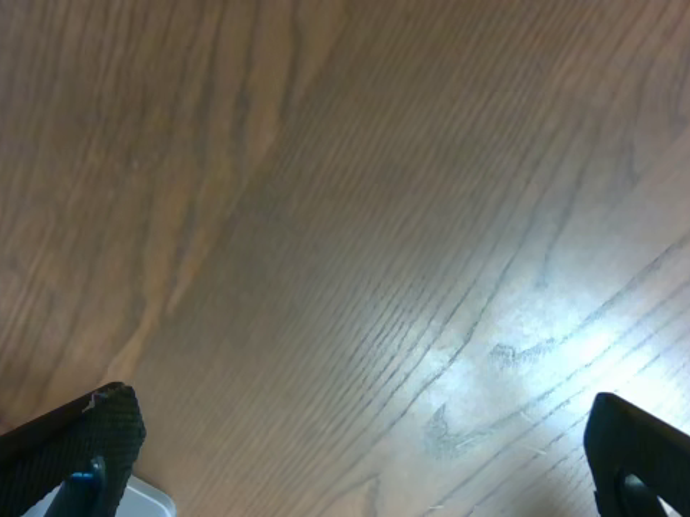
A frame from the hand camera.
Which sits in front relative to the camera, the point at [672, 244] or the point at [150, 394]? Of the point at [672, 244] and the point at [150, 394], the camera is closer to the point at [672, 244].
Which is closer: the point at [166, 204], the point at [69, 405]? Between the point at [166, 204] and the point at [69, 405], the lens is nearest to the point at [69, 405].
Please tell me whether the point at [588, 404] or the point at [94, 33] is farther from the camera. In terms of distance to the camera, between the point at [588, 404] and the point at [94, 33] the larger belongs to the point at [588, 404].
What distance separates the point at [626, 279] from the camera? In camera coordinates, the point at [626, 279] has a depth of 0.270 m.
